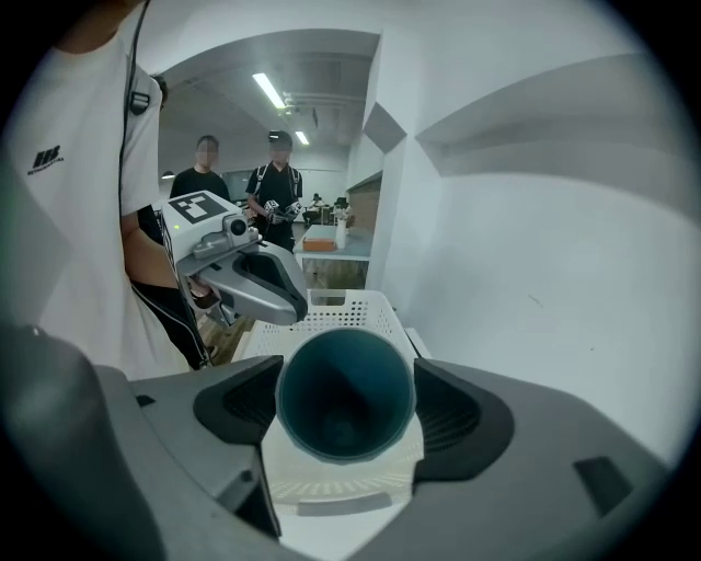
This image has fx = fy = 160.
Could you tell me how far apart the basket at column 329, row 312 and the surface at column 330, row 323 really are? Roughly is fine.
around 0.03 m
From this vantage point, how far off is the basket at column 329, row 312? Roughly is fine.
around 0.38 m
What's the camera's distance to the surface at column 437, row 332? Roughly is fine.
around 0.67 m
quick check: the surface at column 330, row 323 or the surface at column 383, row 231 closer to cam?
the surface at column 330, row 323
